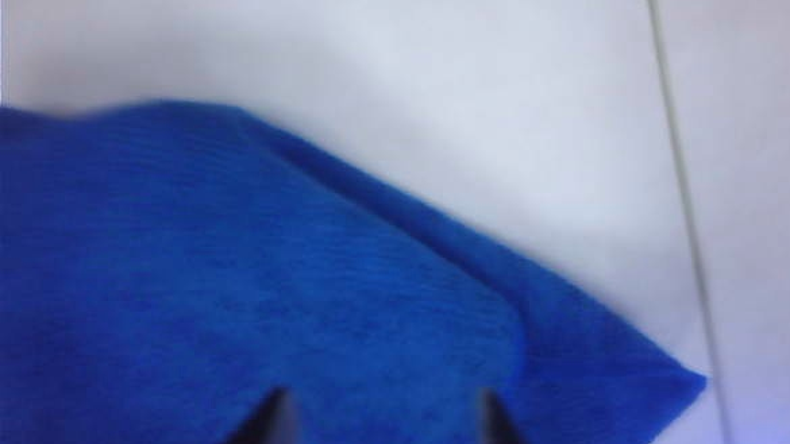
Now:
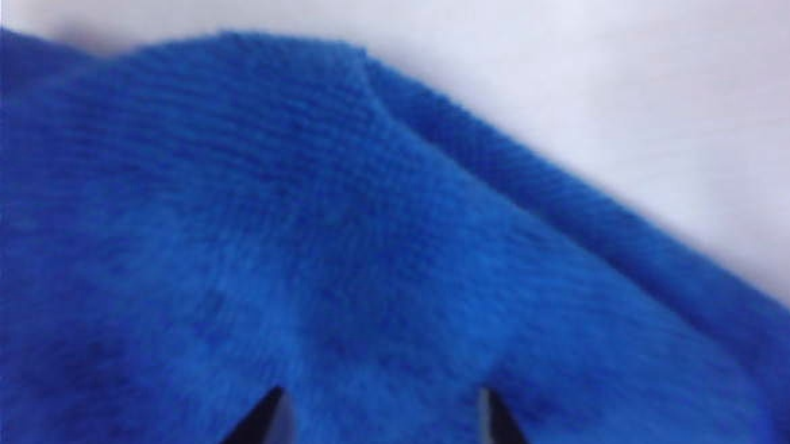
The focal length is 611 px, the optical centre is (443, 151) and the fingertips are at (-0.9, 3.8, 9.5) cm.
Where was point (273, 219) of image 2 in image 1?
[183, 211]
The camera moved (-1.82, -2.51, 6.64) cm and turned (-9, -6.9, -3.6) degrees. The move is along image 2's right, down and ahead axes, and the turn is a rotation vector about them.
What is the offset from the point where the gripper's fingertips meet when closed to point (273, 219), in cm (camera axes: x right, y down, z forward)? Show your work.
Match in image 1: (183, 211)
Lens distortion: small
Corrected for the turn = (183, 211) rotated by (9, 6.9, 3.6) degrees = (266, 101)
Parallax in y = 101 - 219 = -118 px
Pixels from centre = 101 - 151 = -50 px
Depth = (focal length × move down - pixels from centre × move ahead) / parallax = (611 × (-2.51) - (-50) × 6.64) / (-118) = (-1533.61 - (-332)) / (-118) = -1201.61 / (-118) = 10.2 cm
Right of the camera = (x - centre x) × depth / focal length = (273 - 443) × 10.2 / 611 = -2.8 cm
Down from the camera = (y - centre y) × depth / focal length = (219 - 151) × 10.2 / 611 = 1.1 cm
Offset = (right, down, depth) - fingertips = (-2.8, 1.1, 10.2) - (-0.9, 3.8, 9.5) = (-1.9, -2.7, 0.7) cm
Is that point where the fingertips would close? no
